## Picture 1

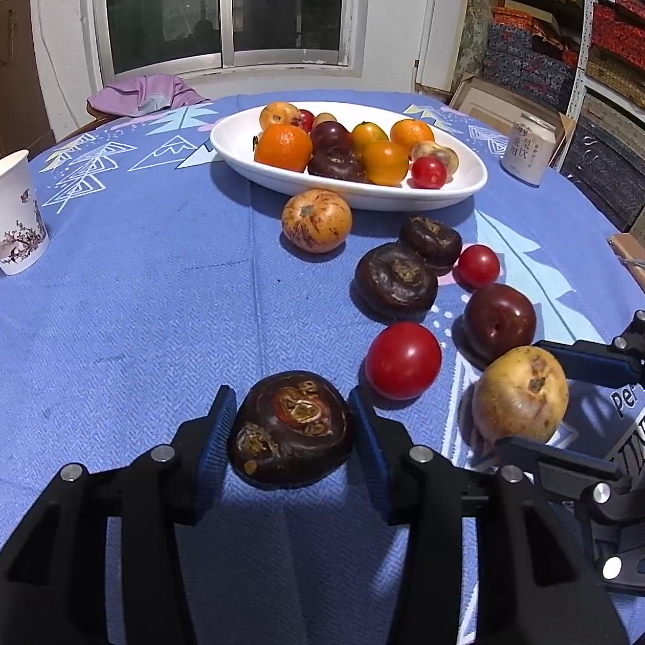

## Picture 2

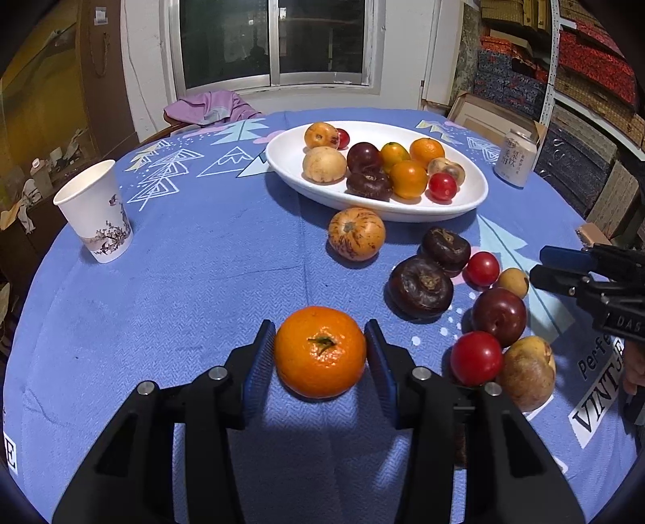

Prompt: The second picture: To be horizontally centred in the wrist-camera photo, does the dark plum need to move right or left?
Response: left

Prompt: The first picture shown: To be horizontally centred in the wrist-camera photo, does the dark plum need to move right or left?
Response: left

